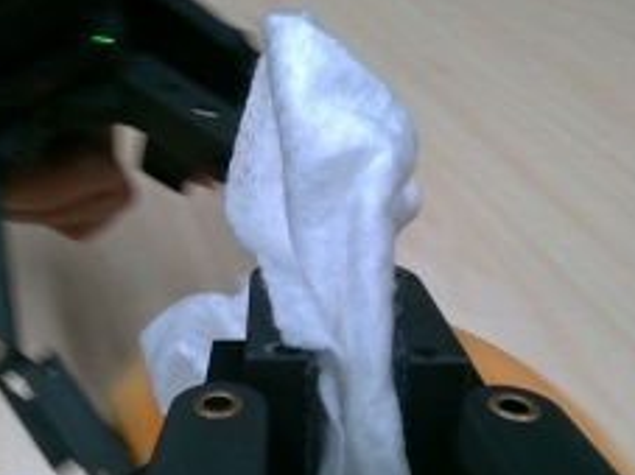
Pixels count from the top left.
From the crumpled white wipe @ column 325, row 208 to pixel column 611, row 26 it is 443 mm.
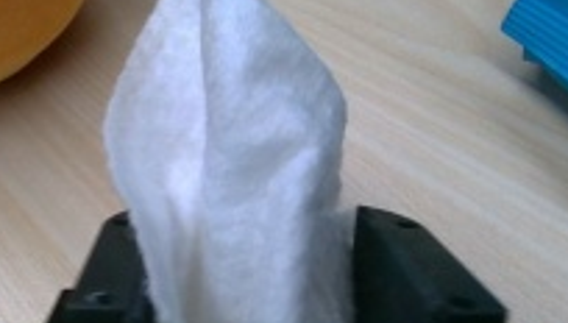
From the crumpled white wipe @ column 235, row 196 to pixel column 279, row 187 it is 6 mm.
